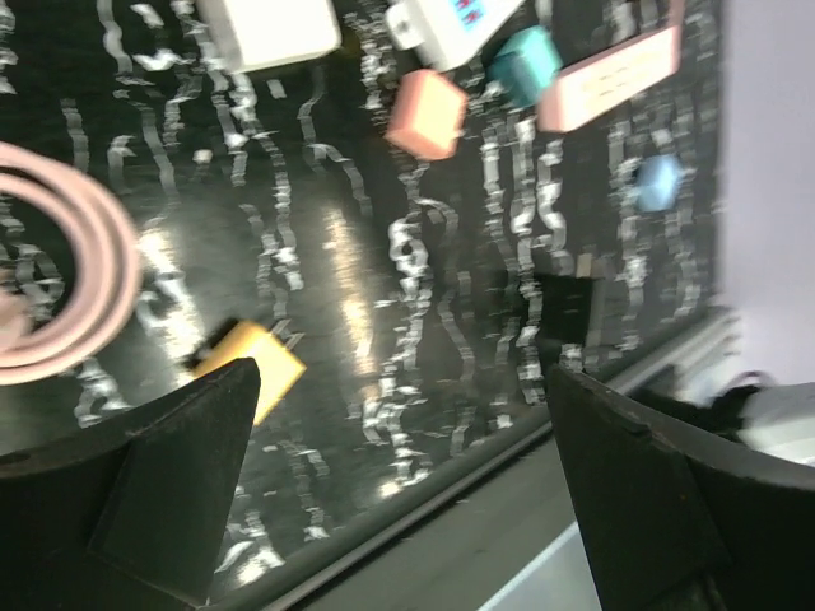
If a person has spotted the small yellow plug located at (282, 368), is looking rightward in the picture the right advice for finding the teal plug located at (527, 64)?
yes
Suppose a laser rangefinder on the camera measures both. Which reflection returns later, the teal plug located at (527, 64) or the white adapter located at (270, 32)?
the teal plug
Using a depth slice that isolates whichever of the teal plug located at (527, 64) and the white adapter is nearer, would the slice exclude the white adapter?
no
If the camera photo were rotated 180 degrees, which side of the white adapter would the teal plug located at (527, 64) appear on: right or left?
left
